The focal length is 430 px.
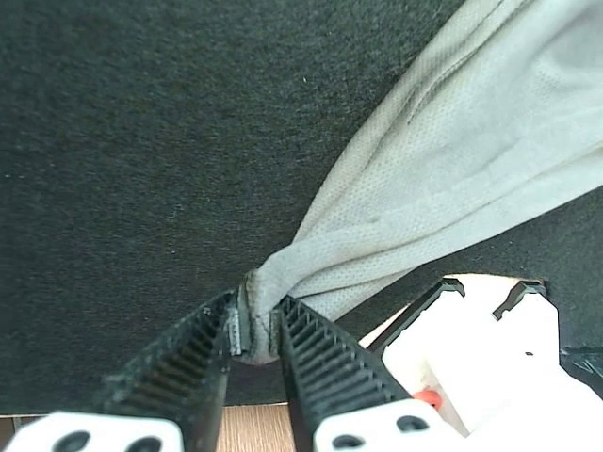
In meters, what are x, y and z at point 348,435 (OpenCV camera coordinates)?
(0.010, 0.036, 0.072)

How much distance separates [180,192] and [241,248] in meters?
0.035

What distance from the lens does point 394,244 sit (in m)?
0.154

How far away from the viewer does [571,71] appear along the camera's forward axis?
15.4 cm

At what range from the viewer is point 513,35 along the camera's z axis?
0.468 feet

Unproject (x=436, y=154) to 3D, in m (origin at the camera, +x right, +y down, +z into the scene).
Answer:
(0.051, -0.023, 0.151)

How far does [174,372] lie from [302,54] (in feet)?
0.365

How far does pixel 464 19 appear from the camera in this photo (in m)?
0.146

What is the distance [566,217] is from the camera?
0.671 ft

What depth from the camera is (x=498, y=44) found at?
0.471 ft

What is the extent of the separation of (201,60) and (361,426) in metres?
0.121

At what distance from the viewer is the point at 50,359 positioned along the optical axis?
0.187m

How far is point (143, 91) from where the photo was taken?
0.479ft

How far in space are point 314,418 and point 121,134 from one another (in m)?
0.117

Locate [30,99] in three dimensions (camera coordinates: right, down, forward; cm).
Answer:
(-8.5, -3.9, 14.1)

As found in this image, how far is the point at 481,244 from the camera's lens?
20.1 centimetres

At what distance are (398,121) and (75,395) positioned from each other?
0.606 feet

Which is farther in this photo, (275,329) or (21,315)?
(21,315)

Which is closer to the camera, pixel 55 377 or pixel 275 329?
pixel 275 329

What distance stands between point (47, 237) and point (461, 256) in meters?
0.177
